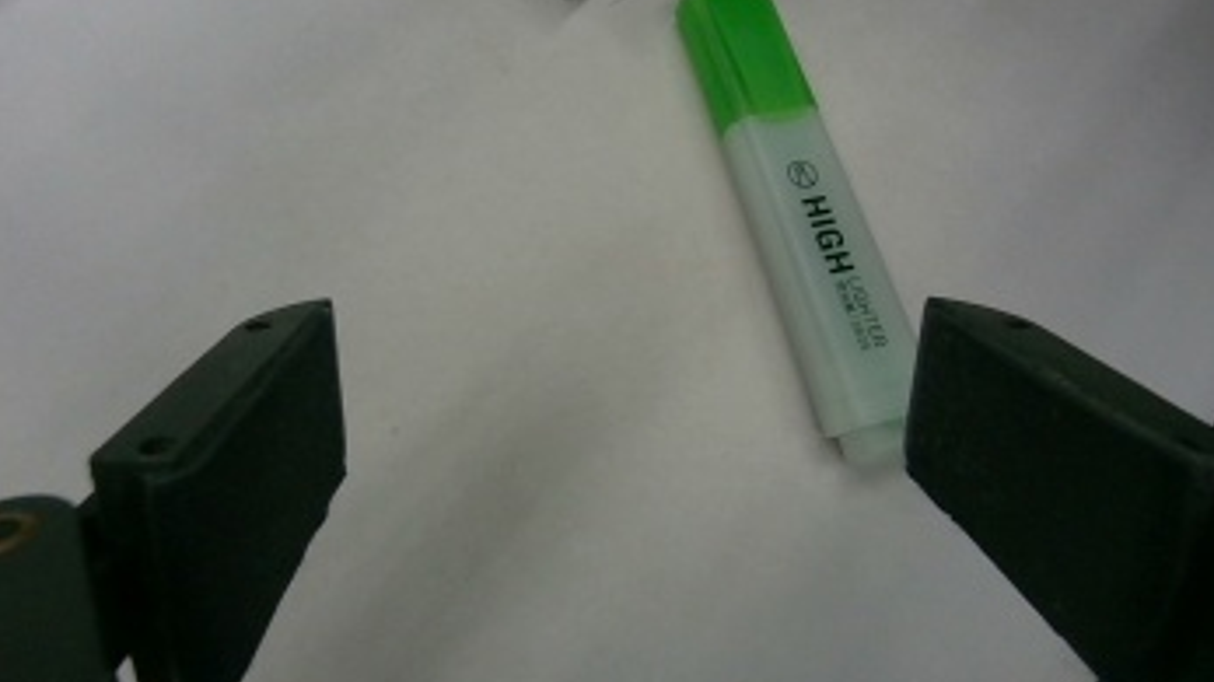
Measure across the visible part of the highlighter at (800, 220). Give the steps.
Actual size ≈ 2.3 cm
Edges: (756, 236), (855, 202)
Size in pixels = √((855 - 756)² + (236 - 202)²) = 105 px
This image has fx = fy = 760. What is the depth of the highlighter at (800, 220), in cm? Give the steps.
Distance = focal length · actual size / size in pixels = 760 · 2.3 / 105 = 16.6 cm
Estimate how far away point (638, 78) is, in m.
0.194
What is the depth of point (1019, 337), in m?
0.085
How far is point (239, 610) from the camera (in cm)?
7.0
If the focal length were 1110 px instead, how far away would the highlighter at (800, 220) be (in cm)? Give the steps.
Distance = focal length · actual size / size in pixels = 1110 · 2.3 / 105 = 24.3 cm
